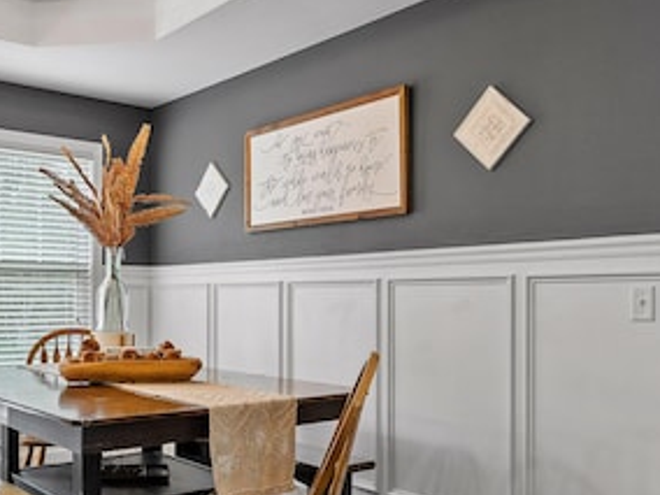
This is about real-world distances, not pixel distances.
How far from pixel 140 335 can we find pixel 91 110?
156 centimetres

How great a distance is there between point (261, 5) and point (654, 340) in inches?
83.9

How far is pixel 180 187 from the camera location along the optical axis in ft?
16.3

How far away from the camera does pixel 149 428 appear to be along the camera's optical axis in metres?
2.04

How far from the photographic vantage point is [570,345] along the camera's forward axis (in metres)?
2.95

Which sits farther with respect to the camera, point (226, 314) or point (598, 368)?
point (226, 314)

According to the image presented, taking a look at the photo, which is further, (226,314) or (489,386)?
(226,314)

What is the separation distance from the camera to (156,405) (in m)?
2.21

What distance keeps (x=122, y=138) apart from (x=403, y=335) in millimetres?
2573

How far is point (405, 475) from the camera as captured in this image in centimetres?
344

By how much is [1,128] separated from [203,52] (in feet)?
4.55

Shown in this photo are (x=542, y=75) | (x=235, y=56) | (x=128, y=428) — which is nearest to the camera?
(x=128, y=428)

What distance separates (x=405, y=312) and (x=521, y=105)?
3.26ft

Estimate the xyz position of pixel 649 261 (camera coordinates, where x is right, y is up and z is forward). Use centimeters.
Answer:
(106, -6, 277)

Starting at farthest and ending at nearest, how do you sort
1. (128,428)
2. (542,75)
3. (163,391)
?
(542,75) > (163,391) > (128,428)

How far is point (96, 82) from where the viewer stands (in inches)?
178

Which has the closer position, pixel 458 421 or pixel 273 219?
pixel 458 421

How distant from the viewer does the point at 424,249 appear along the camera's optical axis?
3456mm

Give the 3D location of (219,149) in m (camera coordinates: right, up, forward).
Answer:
(-0.69, 0.60, 4.65)

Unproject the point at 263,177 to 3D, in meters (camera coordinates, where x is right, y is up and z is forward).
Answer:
(-0.38, 0.39, 4.27)

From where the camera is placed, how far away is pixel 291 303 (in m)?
4.03

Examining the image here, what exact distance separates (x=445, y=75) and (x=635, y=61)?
811mm

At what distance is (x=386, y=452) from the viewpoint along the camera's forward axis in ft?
11.5
